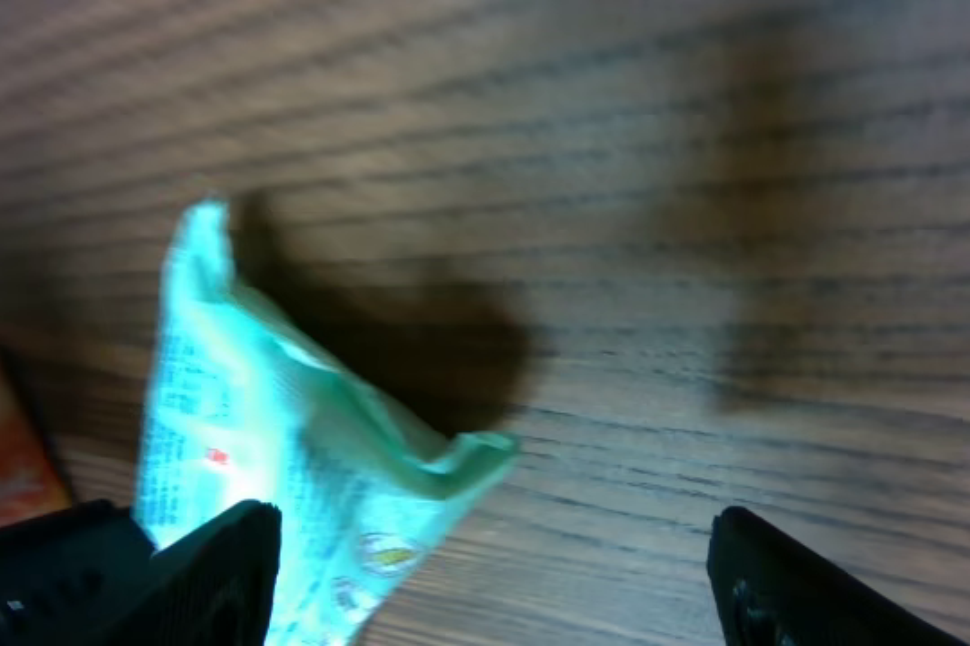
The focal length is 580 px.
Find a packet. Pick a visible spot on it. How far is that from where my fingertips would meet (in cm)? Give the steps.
Where the fingertips would meet: pixel (496, 534), depth ≈ 9.5 cm
Packet: pixel (273, 429), depth ≈ 10.8 cm
Forward = object depth - fingertip depth = 10.8 - 9.5 = 1.3 cm
Right of the fingertips ≈ -4.2 cm
Down from the fingertips ≈ -1.4 cm
Distance = sqrt(forward^2 + right^2 + down^2) = sqrt(1.3^2 + (-4.2)^2 + (-1.4)^2) = 4.6 cm
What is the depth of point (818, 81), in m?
0.09
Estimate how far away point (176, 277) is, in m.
0.11
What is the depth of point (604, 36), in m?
0.09
